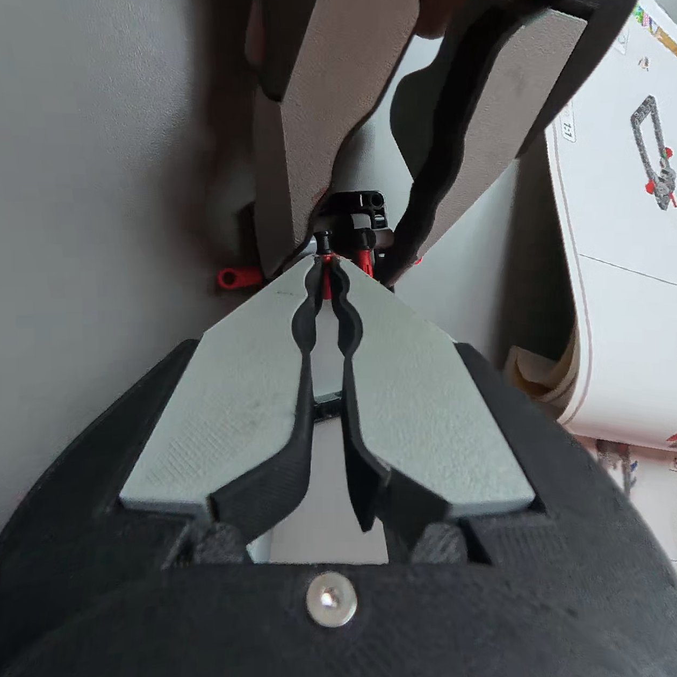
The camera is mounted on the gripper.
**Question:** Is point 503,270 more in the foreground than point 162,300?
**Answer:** No

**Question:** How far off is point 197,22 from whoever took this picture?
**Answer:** 14.3 cm

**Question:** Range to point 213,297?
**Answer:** 15.6 cm

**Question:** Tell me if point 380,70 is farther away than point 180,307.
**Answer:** No

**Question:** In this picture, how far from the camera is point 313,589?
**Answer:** 5.4 cm

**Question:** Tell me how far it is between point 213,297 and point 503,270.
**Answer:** 14.2 cm

